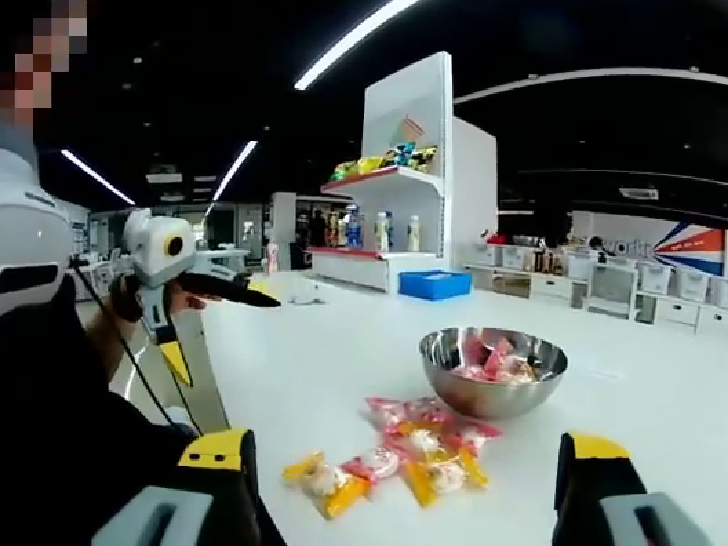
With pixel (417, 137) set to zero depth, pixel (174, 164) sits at 11 feet.
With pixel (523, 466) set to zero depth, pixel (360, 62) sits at 7 feet.
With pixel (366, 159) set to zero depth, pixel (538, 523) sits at -4 feet.
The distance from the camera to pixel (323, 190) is 6 feet.
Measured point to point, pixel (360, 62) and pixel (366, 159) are 6 feet apart.
